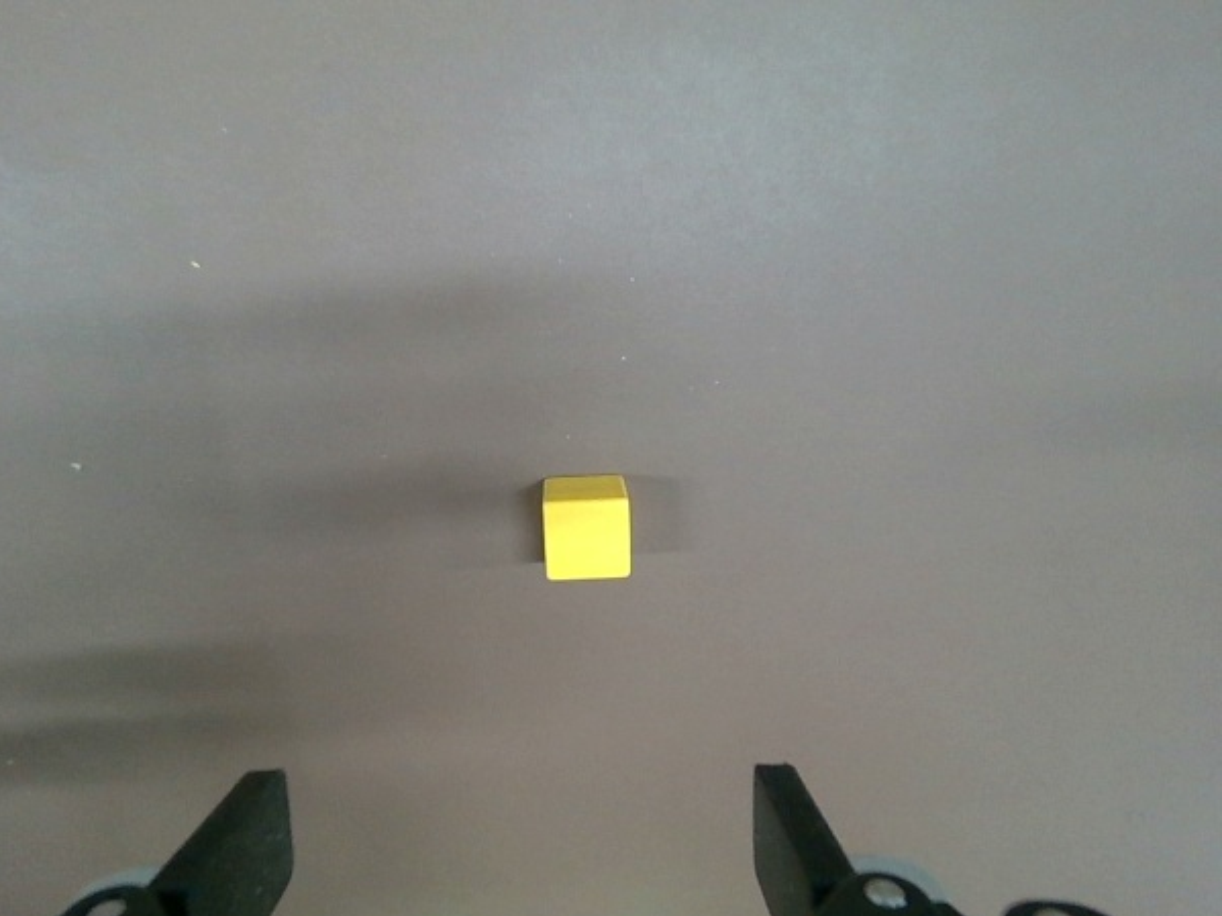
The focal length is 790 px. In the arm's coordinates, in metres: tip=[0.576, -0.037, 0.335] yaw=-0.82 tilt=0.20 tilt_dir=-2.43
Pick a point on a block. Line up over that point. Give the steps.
Block: pixel (588, 527)
Spot straight below the gripper: (554, 419)
Offset right in the picture ≈ 0.020 m
Offset up in the picture ≈ -0.056 m
Picture right, in the arm's axes = (cos(yaw), sin(yaw)) = (cos(-0.82), sin(-0.82)) = (0.682, -0.731)
Picture up, in the arm's axes = (-sin(yaw), cos(yaw)) = (0.731, 0.682)
Move = offset right * picture right + offset up * picture up = 0.020 * (0.682, -0.731) + (-0.056) * (0.731, 0.682) = (-0.027, -0.053) m
Goal = tip + move = (0.576, -0.037) + (-0.027, -0.053) = (0.549, -0.090) m
Length of the move = sqrt((-0.027)^2 + (-0.053)^2) = 0.059 m
Lined up before moving (within 0.02 m)? 0.059 >= 0.02, so no
